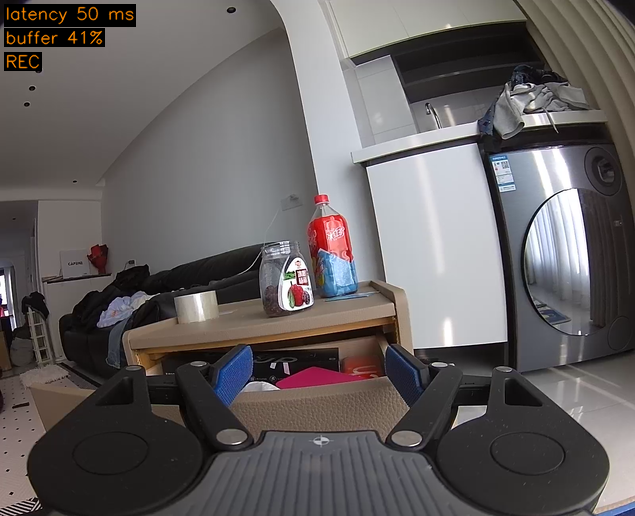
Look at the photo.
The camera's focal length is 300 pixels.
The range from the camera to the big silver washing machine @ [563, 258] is 29.5 inches.
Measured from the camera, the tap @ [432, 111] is 51.7 inches away.
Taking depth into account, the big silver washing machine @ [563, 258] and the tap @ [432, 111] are 40.7 inches apart.
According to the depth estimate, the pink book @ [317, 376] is 13.7 inches from the camera.
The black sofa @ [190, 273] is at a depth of 84.1 inches.
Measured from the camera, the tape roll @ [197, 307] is 21.6 inches away.
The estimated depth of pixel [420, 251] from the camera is 42.0 inches.
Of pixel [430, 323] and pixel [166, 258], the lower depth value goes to pixel [430, 323].
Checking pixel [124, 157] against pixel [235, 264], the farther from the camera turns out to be pixel [124, 157].
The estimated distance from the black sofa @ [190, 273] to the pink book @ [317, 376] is 80.6 inches.
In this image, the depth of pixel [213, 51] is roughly 72.8 inches.
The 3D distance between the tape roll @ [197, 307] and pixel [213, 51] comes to 99.1 inches.
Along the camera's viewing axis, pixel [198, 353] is 16.6 inches out.
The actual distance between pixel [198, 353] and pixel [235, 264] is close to 58.8 inches.
